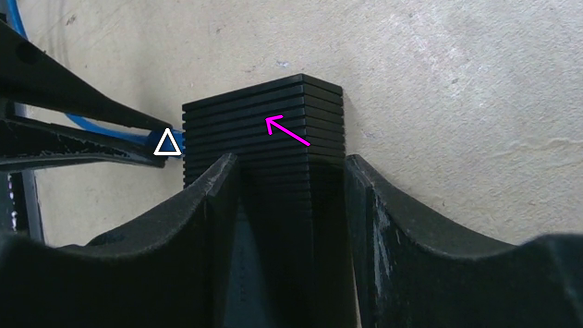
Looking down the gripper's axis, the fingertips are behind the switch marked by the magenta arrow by 0.018 meters.
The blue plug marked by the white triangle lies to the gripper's left.
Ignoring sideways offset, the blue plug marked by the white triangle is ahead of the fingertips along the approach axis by 0.045 meters.
